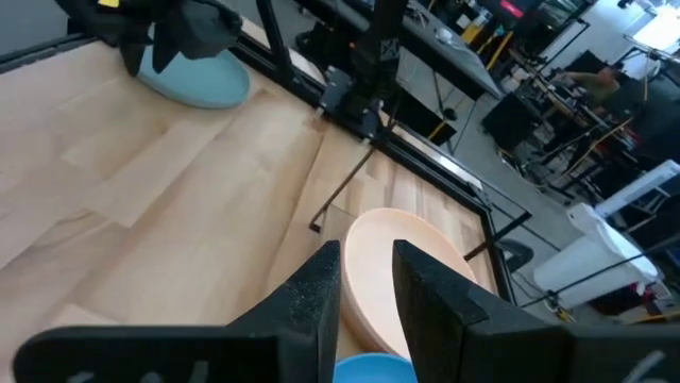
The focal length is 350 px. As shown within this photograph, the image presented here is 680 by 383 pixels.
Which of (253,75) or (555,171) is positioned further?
(555,171)

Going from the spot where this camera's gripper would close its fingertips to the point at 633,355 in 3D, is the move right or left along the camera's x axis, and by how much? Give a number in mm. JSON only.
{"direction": "right", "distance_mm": 19}

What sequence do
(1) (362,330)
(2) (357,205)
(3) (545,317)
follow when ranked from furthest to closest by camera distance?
1. (3) (545,317)
2. (2) (357,205)
3. (1) (362,330)

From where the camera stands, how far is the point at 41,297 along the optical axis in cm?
24.7

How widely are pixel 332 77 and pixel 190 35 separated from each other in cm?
44.2

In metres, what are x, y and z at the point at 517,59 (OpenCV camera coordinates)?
(2.672, -2.006, 5.080)

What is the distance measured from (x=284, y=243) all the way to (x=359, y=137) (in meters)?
0.334

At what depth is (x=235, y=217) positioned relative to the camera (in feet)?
1.277

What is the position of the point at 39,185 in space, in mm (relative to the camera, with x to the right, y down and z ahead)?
(-259, -7, 296)

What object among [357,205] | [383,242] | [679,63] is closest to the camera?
[383,242]

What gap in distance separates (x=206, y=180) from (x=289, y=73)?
12.58 inches

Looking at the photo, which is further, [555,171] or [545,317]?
[555,171]

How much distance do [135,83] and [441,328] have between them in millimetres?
492

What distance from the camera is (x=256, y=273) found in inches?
14.11

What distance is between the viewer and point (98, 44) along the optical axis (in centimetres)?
44.6

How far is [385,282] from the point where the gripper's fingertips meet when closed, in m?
0.301

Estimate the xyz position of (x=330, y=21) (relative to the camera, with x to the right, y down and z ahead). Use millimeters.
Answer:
(-23, -541, 1079)

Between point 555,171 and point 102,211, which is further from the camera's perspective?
point 555,171

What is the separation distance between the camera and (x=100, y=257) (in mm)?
285

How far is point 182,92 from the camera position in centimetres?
45.0

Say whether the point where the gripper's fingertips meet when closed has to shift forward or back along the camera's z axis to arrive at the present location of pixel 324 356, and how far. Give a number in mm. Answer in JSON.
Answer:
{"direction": "back", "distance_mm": 40}

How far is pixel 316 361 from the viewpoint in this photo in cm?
6.0

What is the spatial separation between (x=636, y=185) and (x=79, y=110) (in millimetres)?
4723

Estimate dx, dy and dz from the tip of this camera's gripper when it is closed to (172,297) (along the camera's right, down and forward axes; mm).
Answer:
(-154, 71, 188)

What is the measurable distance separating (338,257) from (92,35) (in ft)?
1.741

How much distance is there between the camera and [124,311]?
27.0 cm

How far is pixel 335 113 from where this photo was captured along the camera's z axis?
64.3 cm
